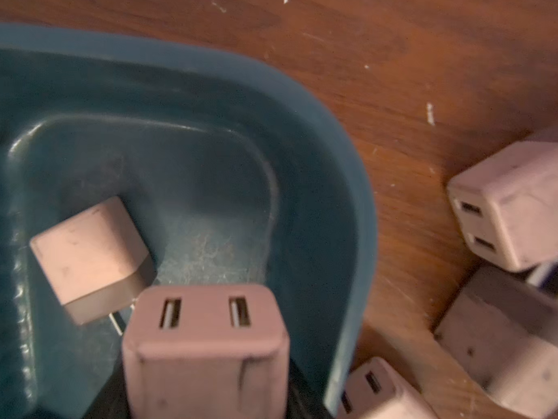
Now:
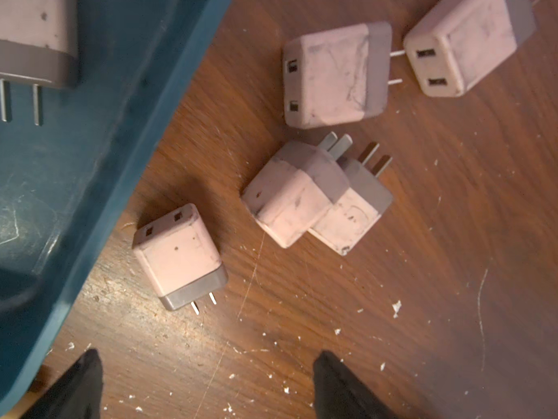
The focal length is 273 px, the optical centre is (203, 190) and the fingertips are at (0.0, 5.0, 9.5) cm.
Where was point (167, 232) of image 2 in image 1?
[374, 413]
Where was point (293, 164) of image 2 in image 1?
[517, 322]
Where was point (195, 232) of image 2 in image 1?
[406, 406]
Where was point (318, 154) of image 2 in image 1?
out of view
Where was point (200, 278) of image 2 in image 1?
out of view
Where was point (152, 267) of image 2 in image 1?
out of view
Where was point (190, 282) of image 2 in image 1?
out of view
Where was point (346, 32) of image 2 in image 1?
[548, 165]
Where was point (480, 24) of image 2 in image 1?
out of view
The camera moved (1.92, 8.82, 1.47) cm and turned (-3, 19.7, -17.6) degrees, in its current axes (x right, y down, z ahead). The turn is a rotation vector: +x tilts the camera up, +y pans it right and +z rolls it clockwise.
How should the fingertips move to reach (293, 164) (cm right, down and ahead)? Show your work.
Match in image 1: (517, 322)
Lens distortion: small
Corrected for the turn = (517, 322) rotated by (3, -19.7, 17.6) degrees = (318, 331)
Disparity in y = 331 - 164 = 167 px
Pixels from centre = 331 - 190 = 141 px
Depth = (focal length × move down - pixels from centre × move ahead) / disparity = (273 × 8.82 - 141 × 1.47) / 167 = (2407.86 - 207.27) / 167 = 2200.59 / 167 = 13.2 cm
Right of the camera = (x - centre x) × depth / focal length = (293 - 203) × 13.2 / 273 = 4.4 cm
Down from the camera = (y - centre y) × depth / focal length = (164 - 190) × 13.2 / 273 = -1.3 cm
Offset = (right, down, depth) - fingertips = (4.4, -1.3, 13.2) - (0.0, 5.0, 9.5) = (4.4, -6.3, 3.7) cm
If I closed now, would that point be between the fingertips? no
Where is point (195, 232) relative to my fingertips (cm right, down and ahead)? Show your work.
Match in image 1: (406, 406)
Lens distortion: small
Corrected for the turn = (406, 406) rotated by (3, -19.7, 17.6) degrees = (226, 388)
Disparity in y = 388 - 232 = 156 px
Pixels from centre = 388 - 190 = 198 px
Depth = (focal length × move down - pixels from centre × move ahead) / disparity = (273 × 8.82 - 198 × 1.47) / 156 = (2407.86 - 291.06) / 156 = 2116.8 / 156 = 13.6 cm
Right of the camera = (x - centre x) × depth / focal length = (195 - 203) × 13.6 / 273 = -0.4 cm
Down from the camera = (y - centre y) × depth / focal length = (232 - 190) × 13.6 / 273 = 2.1 cm
Offset = (right, down, depth) - fingertips = (-0.4, 2.1, 13.6) - (0.0, 5.0, 9.5) = (-0.4, -2.9, 4.1) cm
If I closed now, would that point be between the fingertips? no
